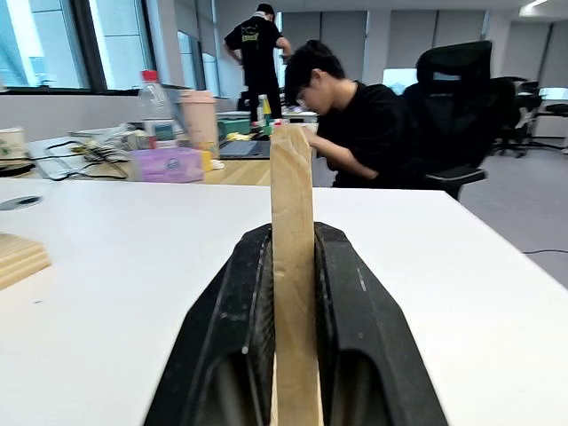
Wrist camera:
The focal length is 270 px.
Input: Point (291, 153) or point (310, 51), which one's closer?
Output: point (291, 153)
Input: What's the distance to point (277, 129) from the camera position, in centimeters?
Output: 8.6 centimeters
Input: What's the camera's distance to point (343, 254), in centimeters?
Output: 7.2 centimeters
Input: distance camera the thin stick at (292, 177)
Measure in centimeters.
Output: 8.2 centimeters
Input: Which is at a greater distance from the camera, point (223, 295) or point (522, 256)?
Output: point (522, 256)
